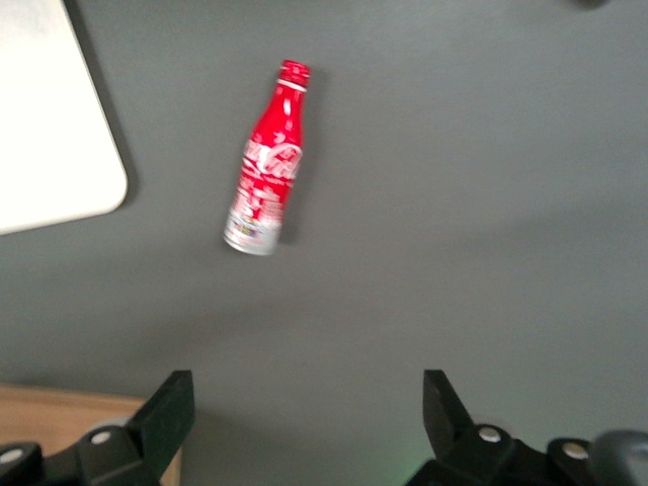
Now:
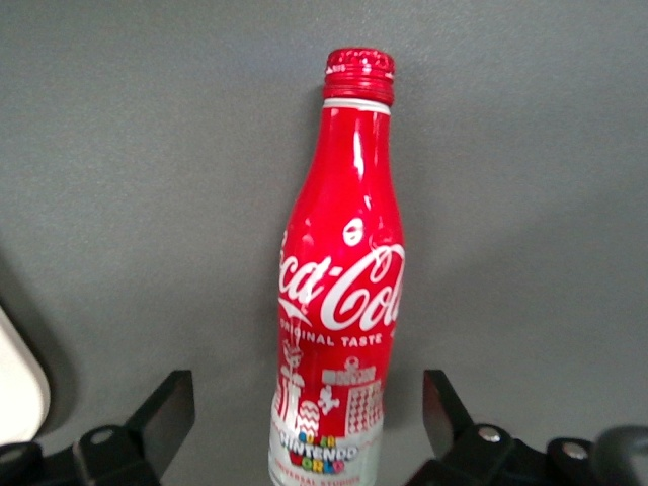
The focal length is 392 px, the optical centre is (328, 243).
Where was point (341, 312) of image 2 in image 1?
[268, 167]
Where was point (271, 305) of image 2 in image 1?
[238, 164]
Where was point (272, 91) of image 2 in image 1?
[258, 67]
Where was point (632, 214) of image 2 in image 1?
[413, 161]
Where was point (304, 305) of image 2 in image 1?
[253, 161]
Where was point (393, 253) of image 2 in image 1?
[295, 149]
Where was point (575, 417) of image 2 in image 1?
[373, 255]
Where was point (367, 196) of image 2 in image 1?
[287, 123]
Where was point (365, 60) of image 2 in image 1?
[297, 67]
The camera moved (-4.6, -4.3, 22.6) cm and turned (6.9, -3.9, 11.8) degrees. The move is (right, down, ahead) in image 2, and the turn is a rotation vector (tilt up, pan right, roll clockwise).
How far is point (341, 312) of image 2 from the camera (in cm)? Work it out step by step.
In image 1: (268, 167)
Lens distortion: small
Corrected for the turn = (268, 167) rotated by (-6.9, 3.9, -11.8) degrees = (286, 226)
Parallax in y = 226 − 312 = -86 px
Pixels from centre = 226 − 243 = -17 px
Depth = (focal length × move down − pixels from centre × move ahead) ÷ parallax = (392 × (-4.3) − (-17) × 22.6) ÷ (-86) = (-1685.6 − (-384.2)) ÷ (-86) = -1301.4 ÷ (-86) = 15.1 cm
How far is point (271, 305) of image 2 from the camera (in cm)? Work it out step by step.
In image 1: (238, 164)
Lens distortion: small
Corrected for the turn = (238, 164) rotated by (-6.9, 3.9, -11.8) degrees = (258, 229)
Parallax in y = 229 − 305 = -76 px
Pixels from centre = 229 − 243 = -14 px
Depth = (focal length × move down − pixels from centre × move ahead) ÷ parallax = (392 × (-4.3) − (-14) × 22.6) ÷ (-76) = (-1685.6 − (-316.4)) ÷ (-76) = -1369.2 ÷ (-76) = 18.0 cm
